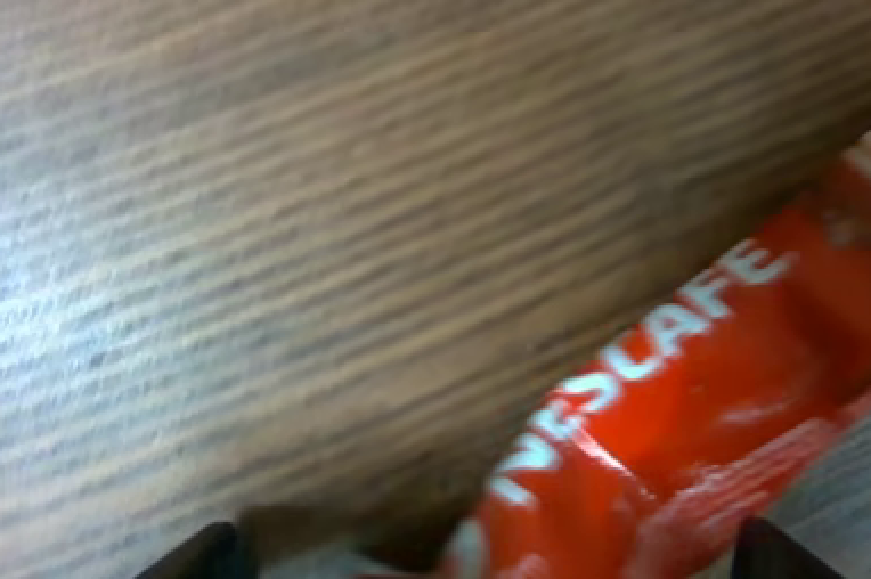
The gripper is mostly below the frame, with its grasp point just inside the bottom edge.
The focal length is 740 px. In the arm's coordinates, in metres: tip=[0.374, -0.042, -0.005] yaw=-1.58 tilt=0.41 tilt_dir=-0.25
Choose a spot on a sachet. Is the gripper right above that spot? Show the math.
Sachet: pixel (787, 345)
Spot straight below the gripper: (484, 559)
Offset right in the picture ≈ 0.038 m
Offset up in the picture ≈ 0.028 m
Picture right, in the arm's axes = (cos(yaw), sin(yaw)) = (cos(-1.58), sin(-1.58)) = (-0.009, -1.000)
Picture up, in the arm's axes = (-sin(yaw), cos(yaw)) = (1.000, -0.009)
Move = offset right × picture right + offset up × picture up = 0.038 × (-0.009, -1.000) + 0.028 × (1.000, -0.009) = (0.028, -0.038) m
Goal = tip + move = (0.374, -0.042) + (0.028, -0.038) = (0.402, -0.080) m
Length of the move = √(0.028² + (-0.038)²) = 0.047 m
Lined up (within 0.02 m)? 0.047 ≥ 0.02, so no
